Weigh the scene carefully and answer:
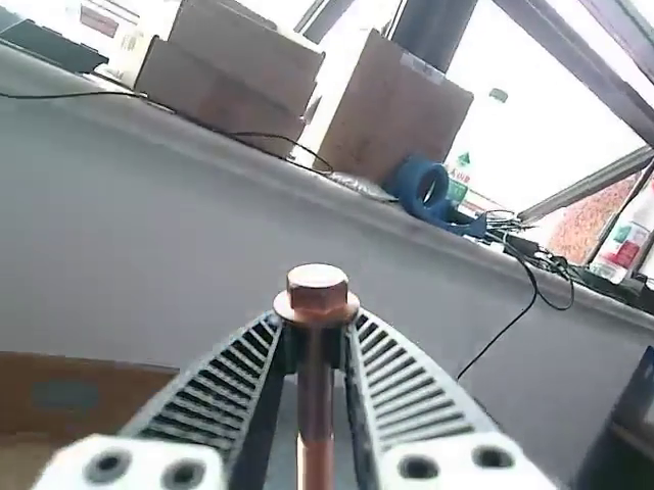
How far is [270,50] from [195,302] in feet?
0.915

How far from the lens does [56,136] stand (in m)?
0.393

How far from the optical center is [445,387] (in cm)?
8.8

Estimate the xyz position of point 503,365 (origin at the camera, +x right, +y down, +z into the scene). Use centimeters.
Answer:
(29.4, 20.3, 74.9)

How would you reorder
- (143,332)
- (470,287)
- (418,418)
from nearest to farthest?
(418,418) < (143,332) < (470,287)

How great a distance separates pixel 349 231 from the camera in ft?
1.832

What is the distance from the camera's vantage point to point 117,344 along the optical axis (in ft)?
1.588

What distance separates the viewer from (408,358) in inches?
3.79

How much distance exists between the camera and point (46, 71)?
1.215 feet

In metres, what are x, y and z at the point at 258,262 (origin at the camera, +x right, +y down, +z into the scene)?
(-0.070, 0.026, 0.522)

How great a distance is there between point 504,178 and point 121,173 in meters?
1.044

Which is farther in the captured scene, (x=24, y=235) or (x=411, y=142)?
(x=411, y=142)

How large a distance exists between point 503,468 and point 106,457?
0.198ft

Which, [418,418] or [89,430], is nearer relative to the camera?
[418,418]

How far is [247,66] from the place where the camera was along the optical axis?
1.582 feet

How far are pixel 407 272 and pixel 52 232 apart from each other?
0.409 m

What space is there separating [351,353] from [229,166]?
39.9cm

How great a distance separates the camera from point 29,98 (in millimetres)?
374

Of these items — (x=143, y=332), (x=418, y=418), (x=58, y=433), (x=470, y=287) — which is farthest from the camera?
(x=470, y=287)

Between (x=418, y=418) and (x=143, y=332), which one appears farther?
(x=143, y=332)

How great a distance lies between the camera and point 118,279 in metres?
0.463

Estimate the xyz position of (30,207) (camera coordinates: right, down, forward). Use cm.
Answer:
(-25.0, -2.7, 40.2)

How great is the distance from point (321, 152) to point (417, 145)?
134 mm
